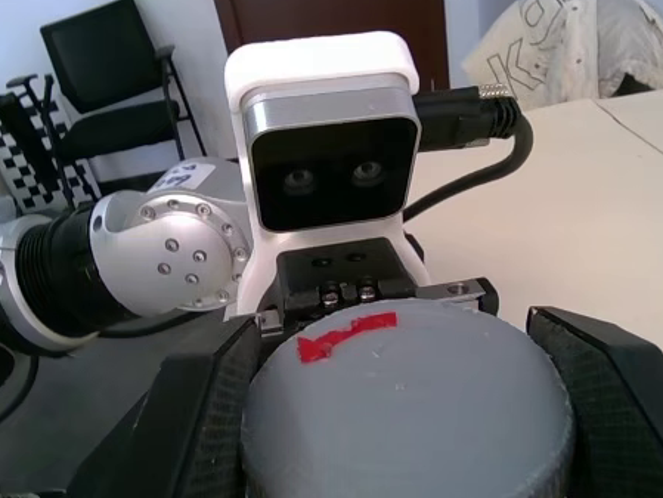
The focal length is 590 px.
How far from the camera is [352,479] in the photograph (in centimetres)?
6.9

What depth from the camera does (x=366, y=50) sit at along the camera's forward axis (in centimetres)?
13.9

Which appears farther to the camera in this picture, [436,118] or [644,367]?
[436,118]

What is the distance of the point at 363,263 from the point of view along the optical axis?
0.164 meters

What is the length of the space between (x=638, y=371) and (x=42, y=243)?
24.7 cm

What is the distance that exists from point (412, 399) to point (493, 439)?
0.012m

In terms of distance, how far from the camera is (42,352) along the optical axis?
0.273 meters

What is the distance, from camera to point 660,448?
60 millimetres

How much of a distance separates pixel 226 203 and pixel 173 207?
0.022 meters

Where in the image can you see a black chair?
(126, 77)

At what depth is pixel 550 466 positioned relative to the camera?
6.8 centimetres

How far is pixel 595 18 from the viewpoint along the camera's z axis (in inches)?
47.39

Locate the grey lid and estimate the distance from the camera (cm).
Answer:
[403,447], 7.2 cm

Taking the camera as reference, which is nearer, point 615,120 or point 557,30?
point 615,120

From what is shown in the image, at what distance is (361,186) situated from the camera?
0.505 ft

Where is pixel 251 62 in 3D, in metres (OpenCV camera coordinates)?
(-0.018, -0.043, 0.137)

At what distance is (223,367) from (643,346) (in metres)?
0.056

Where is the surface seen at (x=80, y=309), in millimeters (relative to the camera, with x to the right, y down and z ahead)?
(-110, 27, 258)
